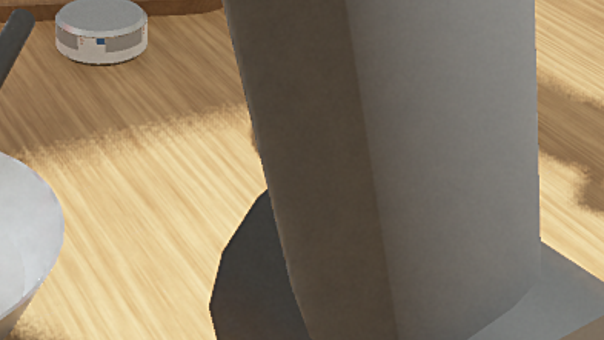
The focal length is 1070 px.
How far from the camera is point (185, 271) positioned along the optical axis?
28.10 inches

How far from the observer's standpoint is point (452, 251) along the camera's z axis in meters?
0.303

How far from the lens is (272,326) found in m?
0.375

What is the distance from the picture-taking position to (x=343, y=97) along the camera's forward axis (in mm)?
267

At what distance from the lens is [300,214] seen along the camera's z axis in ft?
1.018

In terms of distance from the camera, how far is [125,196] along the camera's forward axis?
2.564 feet
